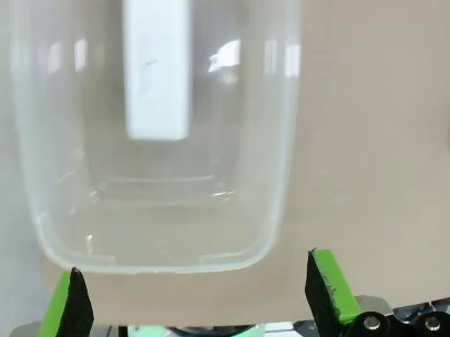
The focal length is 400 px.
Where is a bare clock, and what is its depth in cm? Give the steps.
Position in the image: (159, 57)
Endpoints: (123, 59), (191, 59)
Size in pixels = 191 - 123 = 68 px
True size ≈ 5.6 cm
Depth = focal length · true size / size in pixels = 400 · 5.6 / 68 = 32.9 cm
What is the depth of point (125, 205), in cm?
43.4
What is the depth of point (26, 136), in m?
0.309
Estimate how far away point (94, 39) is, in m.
0.379
